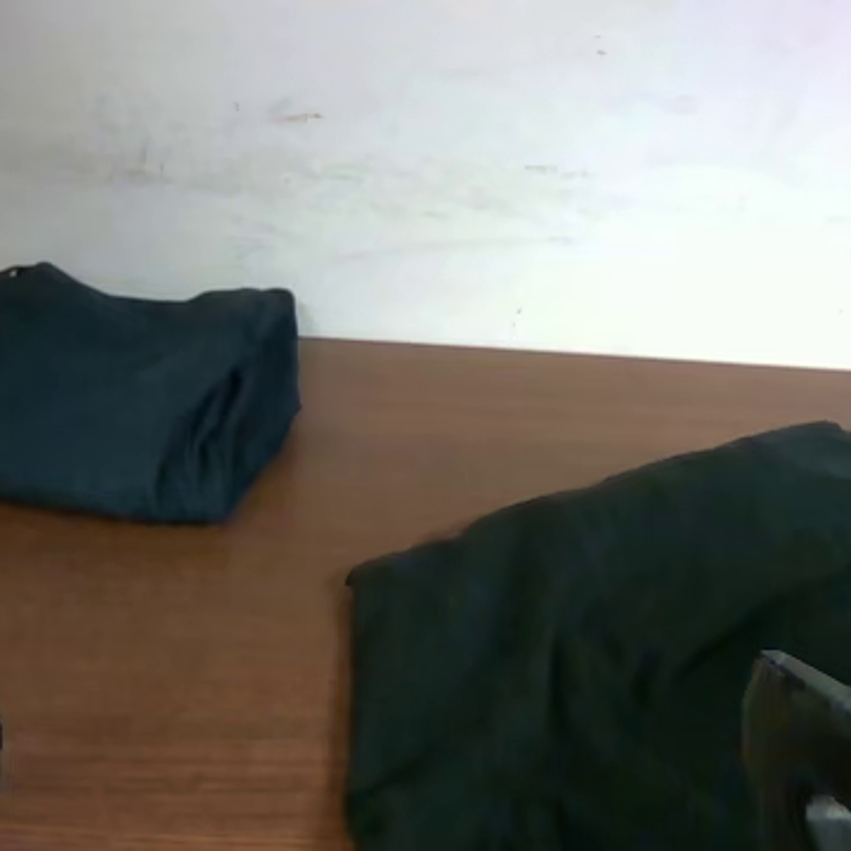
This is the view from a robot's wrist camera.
Advance the TCP 610 millimetres along its approach direction: would it remain short of the navy garment near (39, 391)? Answer yes or no.
no
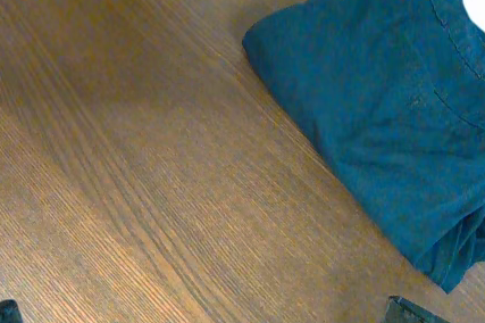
Advance the TCP 400 millimetres along its approach direction: would it remain short of the navy garment near (429, 118)? Answer yes or no.
no
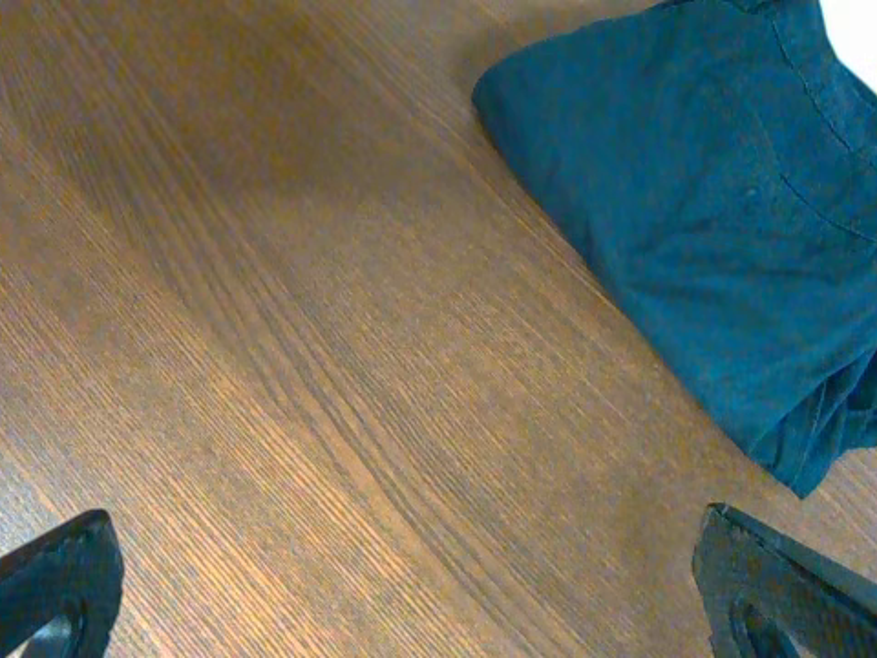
Advance the TCP 600 millimetres along its approach direction: would it remain short of the navy garment near (773, 220)? Answer yes or no.
no
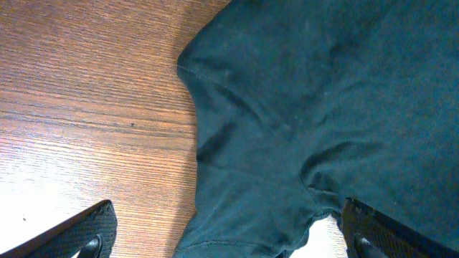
Advance the TCP 80 millimetres along its approach direction: would it remain short of the dark sleeve cloth near (319, 78)? Answer yes or no.
yes
